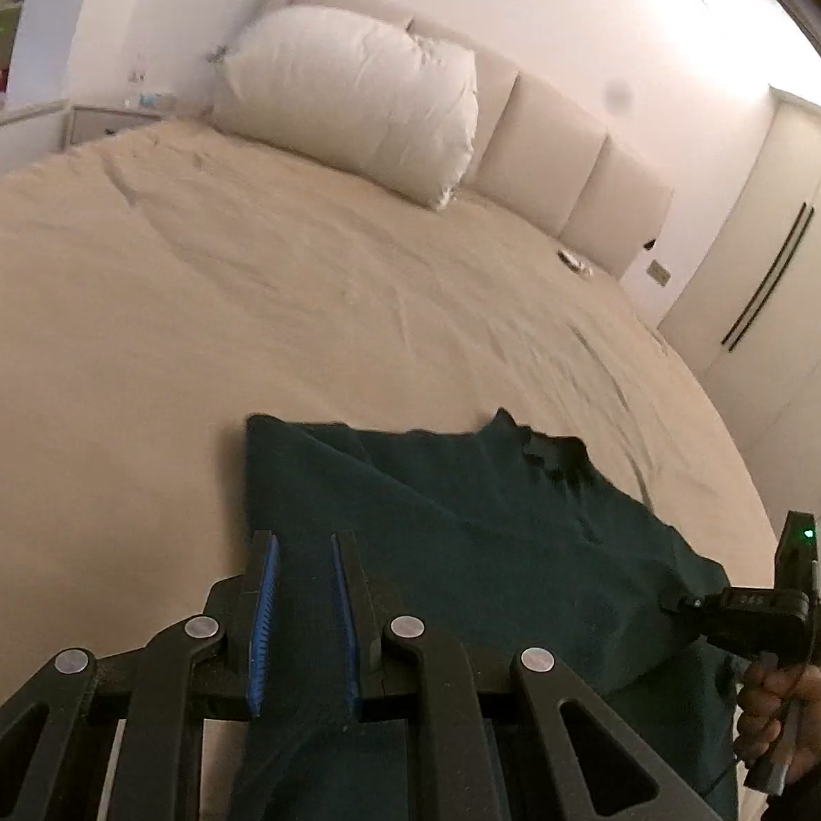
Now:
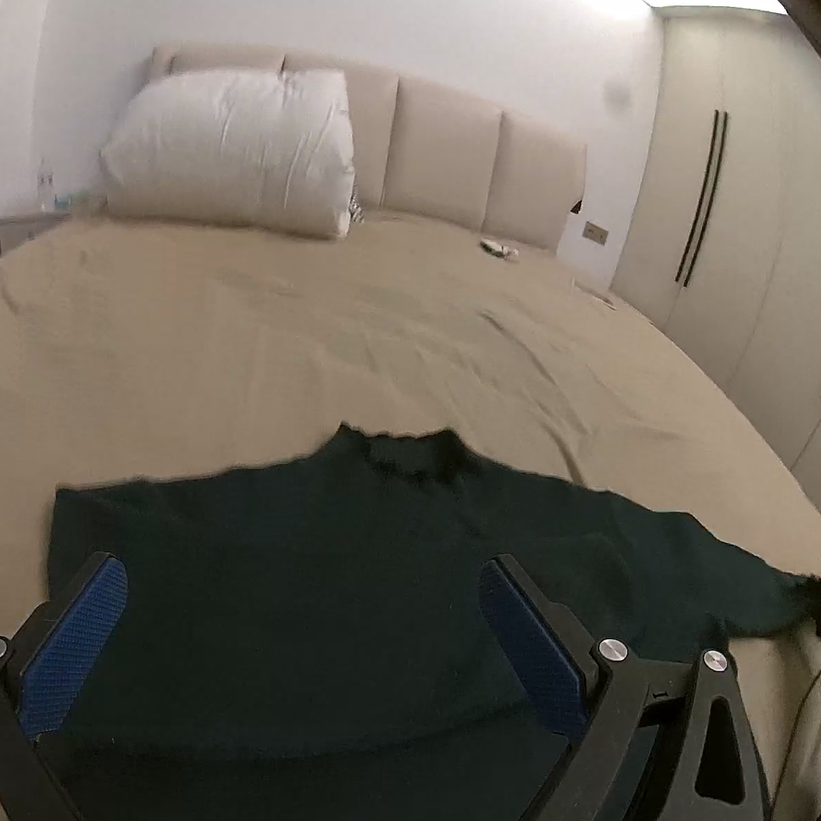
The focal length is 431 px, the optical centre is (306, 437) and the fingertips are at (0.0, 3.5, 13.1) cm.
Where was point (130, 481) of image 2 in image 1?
[331, 423]
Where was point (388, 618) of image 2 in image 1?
[550, 606]
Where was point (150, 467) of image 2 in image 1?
[332, 406]
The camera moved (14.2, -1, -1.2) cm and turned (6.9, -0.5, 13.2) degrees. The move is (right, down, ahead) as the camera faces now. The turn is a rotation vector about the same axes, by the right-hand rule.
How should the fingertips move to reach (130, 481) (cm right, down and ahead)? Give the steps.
In image 1: (331, 423)
Lens distortion: small
Without the rotation = (331, 423) rotated by (-6.9, 0.5, -13.2) degrees = (337, 469)
Parallax in x = 337 - 130 = 207 px
Pixels from centre = 337 - 306 = 31 px
Depth = (focal length × move right - pixels from centre × move ahead) / parallax = (431 × 14.2 - 31 × (-1.2)) / 207 = (6120.2 - (-37.2)) / 207 = 6157.4 / 207 = 29.7 cm
Right of the camera ≈ -13.0 cm
Down from the camera ≈ 3.2 cm
Offset = (right, down, depth) - fingertips = (-13.0, 3.2, 29.7) - (0.0, 3.5, 13.1) = (-13.0, -0.3, 16.6) cm
Between the fingers? no
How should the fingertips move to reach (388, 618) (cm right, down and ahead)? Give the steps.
In image 1: (550, 606)
Lens distortion: too large to triangulate
Depth ≈ 23.9 cm
Right of the camera ≈ 5.0 cm
Down from the camera ≈ 10.8 cm
Offset = (right, down, depth) - fingertips = (5.0, 10.8, 23.9) - (0.0, 3.5, 13.1) = (5.0, 7.3, 10.8) cm
Between the fingers? no
